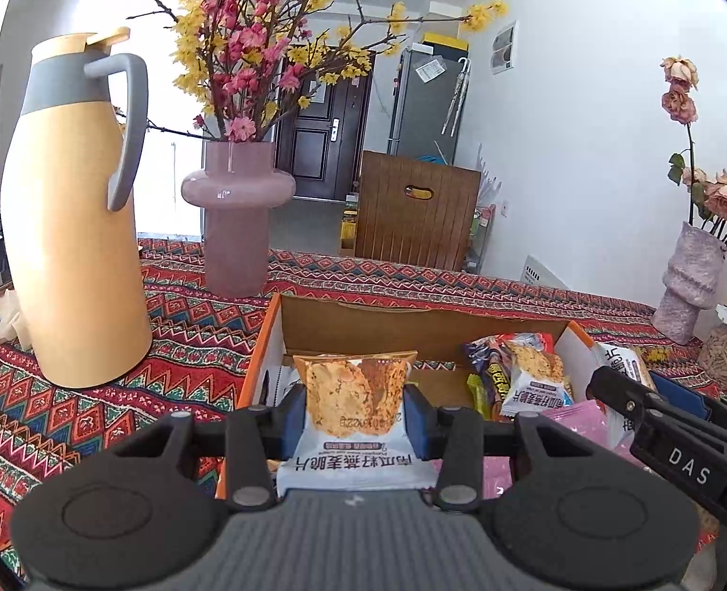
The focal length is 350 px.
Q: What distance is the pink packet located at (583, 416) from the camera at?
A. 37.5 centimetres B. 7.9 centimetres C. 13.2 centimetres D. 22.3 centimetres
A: D.
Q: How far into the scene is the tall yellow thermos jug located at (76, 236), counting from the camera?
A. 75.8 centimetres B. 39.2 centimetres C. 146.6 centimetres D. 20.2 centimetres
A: D.
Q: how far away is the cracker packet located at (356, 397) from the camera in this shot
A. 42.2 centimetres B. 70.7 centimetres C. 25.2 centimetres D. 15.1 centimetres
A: D.
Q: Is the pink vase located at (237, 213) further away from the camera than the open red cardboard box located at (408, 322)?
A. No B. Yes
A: B.
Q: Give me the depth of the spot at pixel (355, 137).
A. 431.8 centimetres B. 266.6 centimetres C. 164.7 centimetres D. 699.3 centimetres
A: A.
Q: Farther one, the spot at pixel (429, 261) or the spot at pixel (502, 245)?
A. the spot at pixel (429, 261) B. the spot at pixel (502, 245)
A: B.
